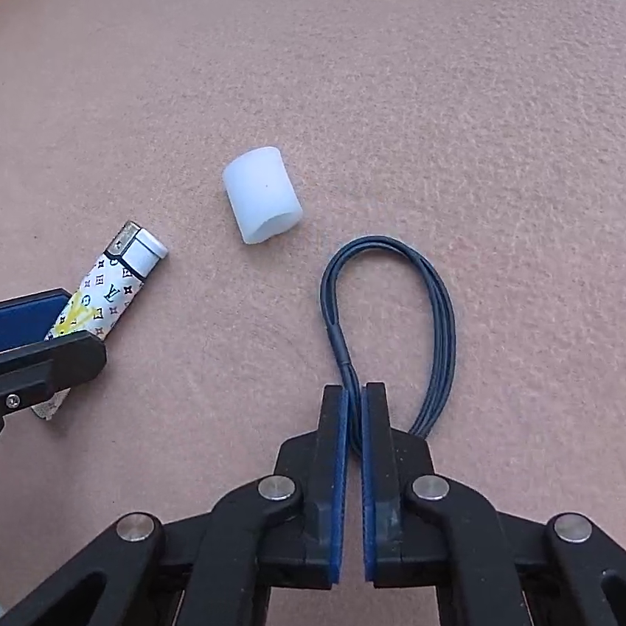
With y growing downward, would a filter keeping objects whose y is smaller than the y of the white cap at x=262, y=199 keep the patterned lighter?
no
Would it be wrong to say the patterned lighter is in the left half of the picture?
no
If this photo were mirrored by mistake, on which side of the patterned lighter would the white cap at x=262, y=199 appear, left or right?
left
